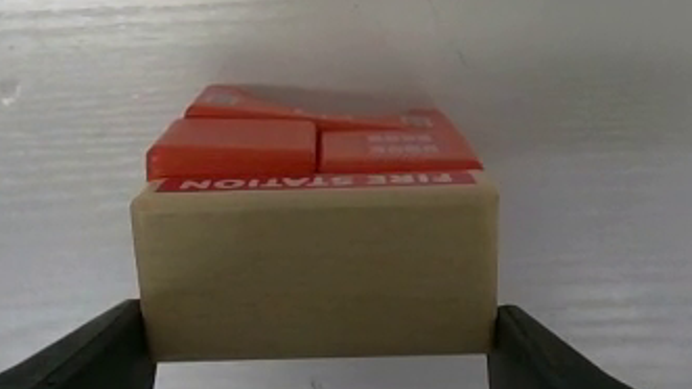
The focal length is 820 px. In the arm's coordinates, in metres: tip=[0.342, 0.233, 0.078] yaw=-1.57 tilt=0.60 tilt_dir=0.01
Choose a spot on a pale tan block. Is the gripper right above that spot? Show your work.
Pale tan block: at (377, 270)
Spot straight below the gripper: (318, 323)
Error right in the image ≈ 0.010 m
Error up in the image ≈ 0.014 m
Image right, in the arm's axes = (cos(yaw), sin(yaw)) = (cos(-1.57), sin(-1.57)) = (0.001, -1.000)
Image up, in the arm's axes = (-sin(yaw), cos(yaw)) = (1.000, 0.001)
Move = error right * image right + error up * image up = 0.010 * (0.001, -1.000) + 0.014 * (1.000, 0.001) = (0.014, -0.010) m
Target = tip + move = (0.342, 0.233) + (0.014, -0.010) = (0.356, 0.223) m
Distance to move = sqrt(0.014^2 + (-0.010)^2) = 0.017 m
Lined up (within 0.02 m)? 0.017 < 0.02, so yes
